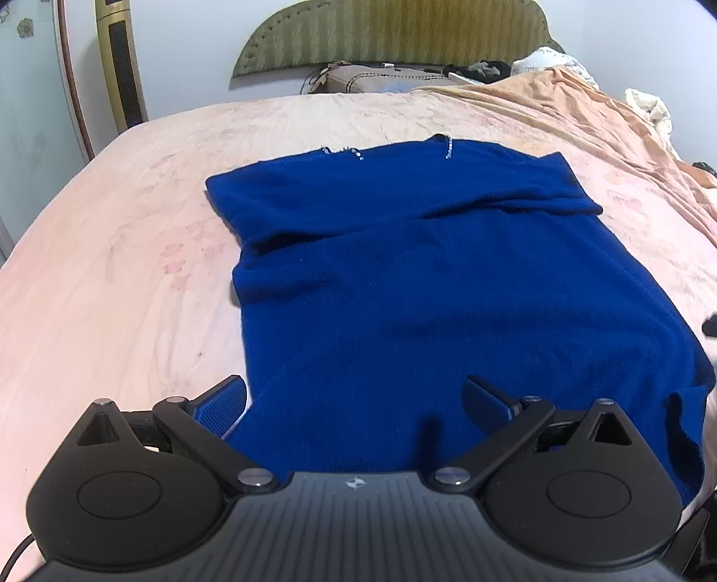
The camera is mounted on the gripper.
Of the two, the headboard at pixel 395,35 and the spot at 359,418, which one is farther back? -> the headboard at pixel 395,35
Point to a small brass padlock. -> I don't see any small brass padlock in this image.
What's the z-distance of the spot at 430,439 from the camera? -> 167 mm
I want the one farther from the camera, the pale pink bedsheet at pixel 112,278 or the spot at 493,68. -> the spot at 493,68
The spot at 420,166 further away than the spot at 576,79? Write 1 for yes and 0 for no. -> 0
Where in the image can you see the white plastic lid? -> I can't find the white plastic lid in this picture.
